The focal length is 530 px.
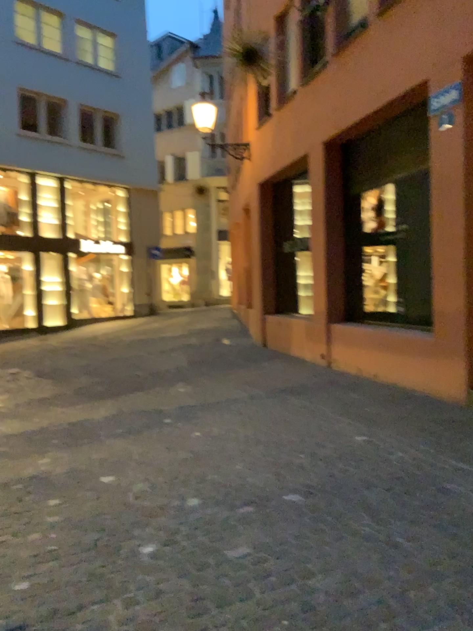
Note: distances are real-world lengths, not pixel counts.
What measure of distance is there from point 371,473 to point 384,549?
98cm

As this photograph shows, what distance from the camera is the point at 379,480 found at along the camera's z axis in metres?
3.35

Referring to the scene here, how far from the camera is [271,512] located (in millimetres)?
3002

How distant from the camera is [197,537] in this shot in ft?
9.10

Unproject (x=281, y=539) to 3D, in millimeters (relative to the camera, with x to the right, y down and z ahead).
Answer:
(231, 1174, 2680)

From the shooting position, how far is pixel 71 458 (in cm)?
440

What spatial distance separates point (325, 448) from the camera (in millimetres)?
4039

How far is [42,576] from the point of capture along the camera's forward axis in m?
2.53

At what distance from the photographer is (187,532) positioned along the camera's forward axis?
2.84 meters

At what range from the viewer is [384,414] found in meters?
4.90

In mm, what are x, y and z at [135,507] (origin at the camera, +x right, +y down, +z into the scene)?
(-615, 1225, 3244)

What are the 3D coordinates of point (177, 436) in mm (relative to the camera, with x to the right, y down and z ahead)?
(-521, 1144, 4727)

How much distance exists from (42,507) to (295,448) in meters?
1.86

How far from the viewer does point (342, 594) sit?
2182mm

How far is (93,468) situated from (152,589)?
6.24 feet
